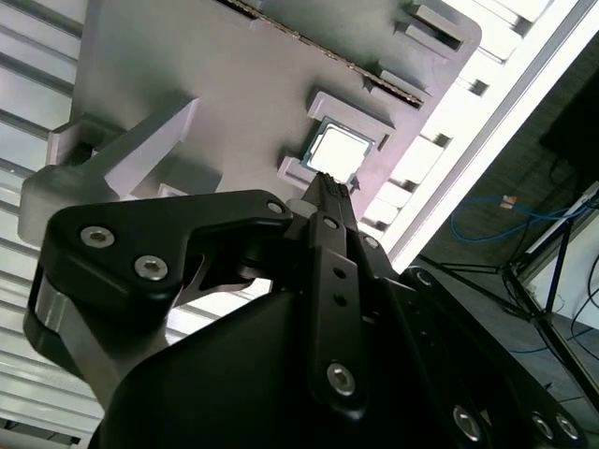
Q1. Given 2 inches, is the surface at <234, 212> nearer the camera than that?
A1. No

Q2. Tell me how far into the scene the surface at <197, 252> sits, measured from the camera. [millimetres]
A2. 97 millimetres

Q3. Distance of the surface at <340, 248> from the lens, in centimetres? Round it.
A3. 11 centimetres

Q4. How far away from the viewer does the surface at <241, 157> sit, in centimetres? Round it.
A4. 26 centimetres

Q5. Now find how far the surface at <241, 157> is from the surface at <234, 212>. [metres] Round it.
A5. 0.17 metres

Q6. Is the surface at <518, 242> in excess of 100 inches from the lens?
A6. No

